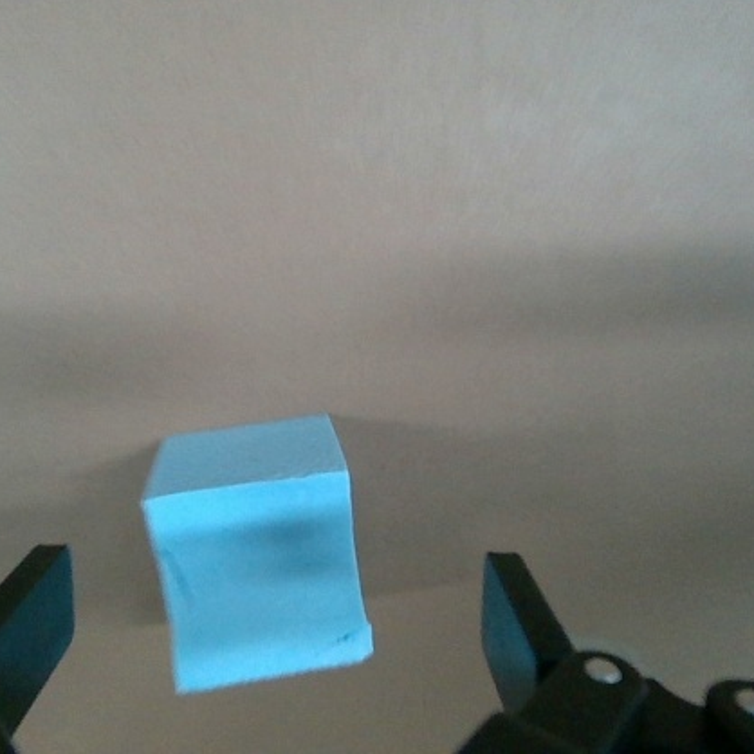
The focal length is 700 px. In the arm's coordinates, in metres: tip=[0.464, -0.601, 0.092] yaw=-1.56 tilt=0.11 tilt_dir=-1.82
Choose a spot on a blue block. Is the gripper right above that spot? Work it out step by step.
Blue block: at (257, 554)
Going straight down, the gripper lands at: (275, 543)
Offset right in the image ≈ -0.004 m
Offset up in the image ≈ -0.003 m
Image right, in the arm's axes = (cos(yaw), sin(yaw)) = (cos(-1.56), sin(-1.56)) = (0.011, -1.000)
Image up, in the arm's axes = (-sin(yaw), cos(yaw)) = (1.000, 0.011)
Move = offset right * image right + offset up * image up = -0.004 * (0.011, -1.000) + (-0.003) * (1.000, 0.011) = (-0.003, 0.004) m
Goal = tip + move = (0.464, -0.601) + (-0.003, 0.004) = (0.461, -0.597) m
Distance to move = sqrt((-0.003)^2 + 0.004^2) = 0.005 m
Lined up (within 0.02 m)? 0.005 < 0.02, so yes
